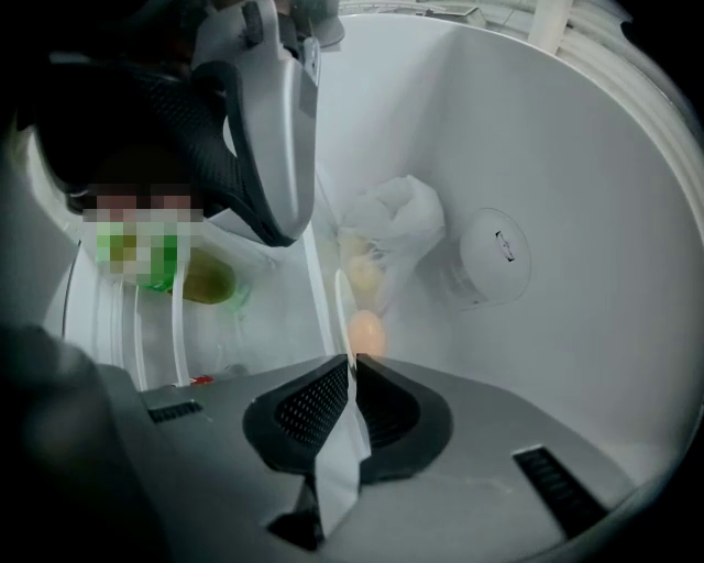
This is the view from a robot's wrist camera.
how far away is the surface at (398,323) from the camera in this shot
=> ~37.1 centimetres
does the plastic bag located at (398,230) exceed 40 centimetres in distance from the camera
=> no
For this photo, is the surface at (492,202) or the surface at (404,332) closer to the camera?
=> the surface at (492,202)
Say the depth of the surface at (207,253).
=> ~29.9 centimetres
